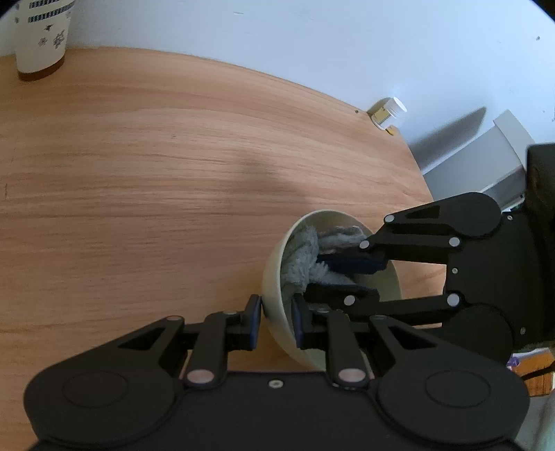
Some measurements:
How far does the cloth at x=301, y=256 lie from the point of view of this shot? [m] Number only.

0.165

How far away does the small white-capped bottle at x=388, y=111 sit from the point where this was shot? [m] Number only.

0.444

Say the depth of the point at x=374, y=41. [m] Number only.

0.311

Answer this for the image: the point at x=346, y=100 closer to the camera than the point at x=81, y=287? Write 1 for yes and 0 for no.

0

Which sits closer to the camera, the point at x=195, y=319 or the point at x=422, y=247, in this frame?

point at x=422, y=247

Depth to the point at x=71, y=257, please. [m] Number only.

0.143

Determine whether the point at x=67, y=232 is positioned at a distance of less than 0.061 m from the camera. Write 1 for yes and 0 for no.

0

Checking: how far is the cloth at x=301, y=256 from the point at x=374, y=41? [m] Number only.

0.376

